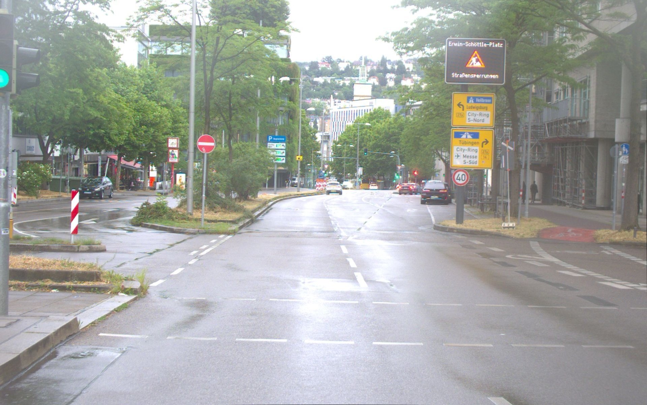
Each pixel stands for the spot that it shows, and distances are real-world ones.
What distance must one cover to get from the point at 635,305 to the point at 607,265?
31.1 feet

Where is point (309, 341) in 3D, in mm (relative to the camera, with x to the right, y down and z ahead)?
(-121, 1424, 11562)

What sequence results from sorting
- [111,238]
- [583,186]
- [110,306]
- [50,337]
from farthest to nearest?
[583,186] > [111,238] > [110,306] > [50,337]

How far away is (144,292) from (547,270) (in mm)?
10267

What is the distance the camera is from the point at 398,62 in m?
40.9

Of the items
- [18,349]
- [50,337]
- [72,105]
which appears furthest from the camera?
[72,105]

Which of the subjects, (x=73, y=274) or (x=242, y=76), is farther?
(x=242, y=76)

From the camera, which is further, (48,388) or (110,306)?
(110,306)

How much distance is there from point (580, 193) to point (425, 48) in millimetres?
39129

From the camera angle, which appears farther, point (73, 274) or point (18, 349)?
point (73, 274)

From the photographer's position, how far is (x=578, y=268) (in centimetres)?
2427

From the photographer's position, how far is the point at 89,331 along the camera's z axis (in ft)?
38.8

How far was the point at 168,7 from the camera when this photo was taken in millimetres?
46317

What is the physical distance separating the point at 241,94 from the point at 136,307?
43986mm

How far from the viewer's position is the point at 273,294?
1658 centimetres

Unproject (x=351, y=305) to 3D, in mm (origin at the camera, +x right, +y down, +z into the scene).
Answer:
(401, 1410, 15303)

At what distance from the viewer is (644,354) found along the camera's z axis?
11.2 m

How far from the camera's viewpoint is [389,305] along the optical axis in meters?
15.5

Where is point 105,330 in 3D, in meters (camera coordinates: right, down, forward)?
(-2.22, 1.35, 11.88)

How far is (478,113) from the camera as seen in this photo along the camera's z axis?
4084 centimetres

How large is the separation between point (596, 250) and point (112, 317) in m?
19.9

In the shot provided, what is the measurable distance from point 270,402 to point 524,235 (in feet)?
94.5

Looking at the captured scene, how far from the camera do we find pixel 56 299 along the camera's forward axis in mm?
14669
